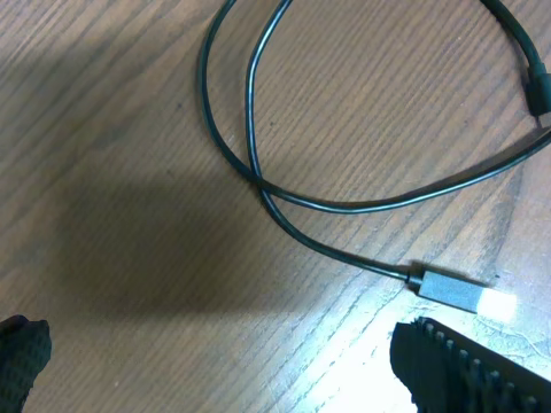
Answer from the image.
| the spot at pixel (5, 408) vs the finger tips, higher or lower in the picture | lower |
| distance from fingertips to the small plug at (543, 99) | 0.200 m |
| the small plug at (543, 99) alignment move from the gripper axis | 0.158 m right; 0.040 m up |
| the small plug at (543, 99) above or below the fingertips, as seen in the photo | above |
